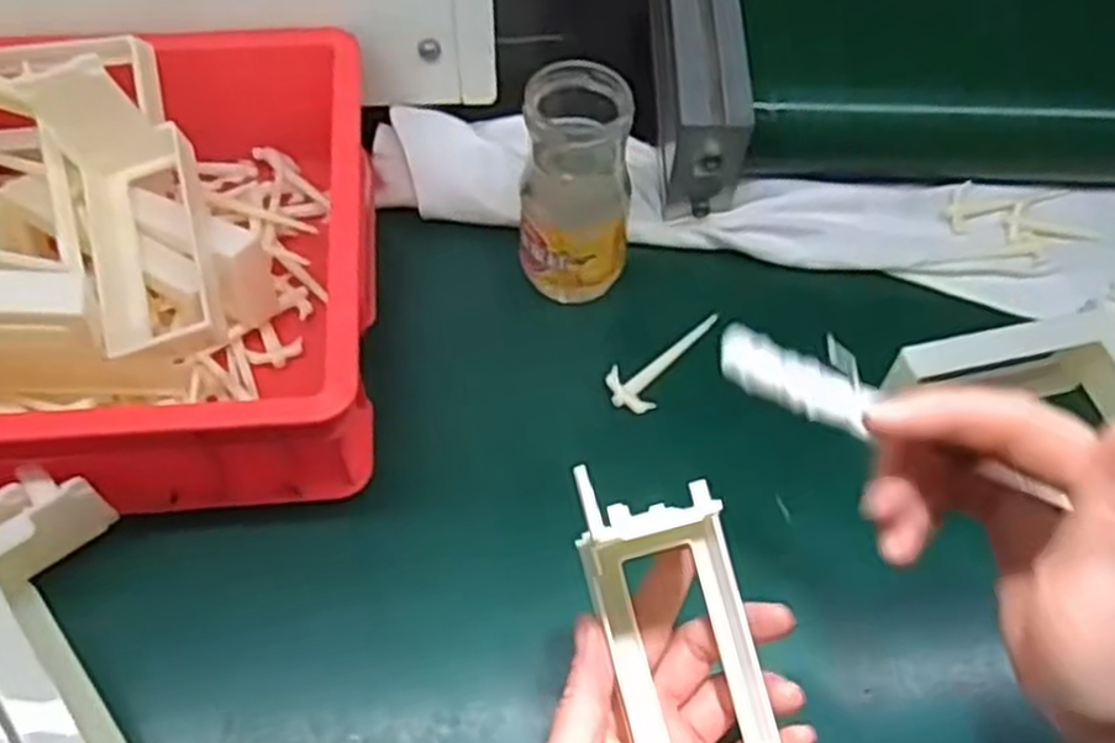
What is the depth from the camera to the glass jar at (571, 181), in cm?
49.8
